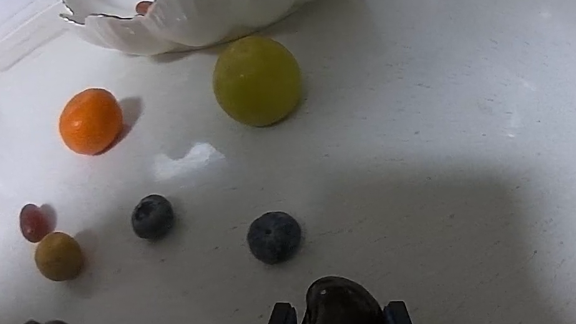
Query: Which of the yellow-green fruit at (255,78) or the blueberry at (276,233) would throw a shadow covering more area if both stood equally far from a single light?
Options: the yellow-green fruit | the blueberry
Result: the yellow-green fruit
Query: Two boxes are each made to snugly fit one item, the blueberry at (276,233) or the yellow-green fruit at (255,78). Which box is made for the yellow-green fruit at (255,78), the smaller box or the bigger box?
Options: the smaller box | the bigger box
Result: the bigger box
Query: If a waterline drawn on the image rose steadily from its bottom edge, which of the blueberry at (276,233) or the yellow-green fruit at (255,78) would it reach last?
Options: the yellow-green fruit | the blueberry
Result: the yellow-green fruit
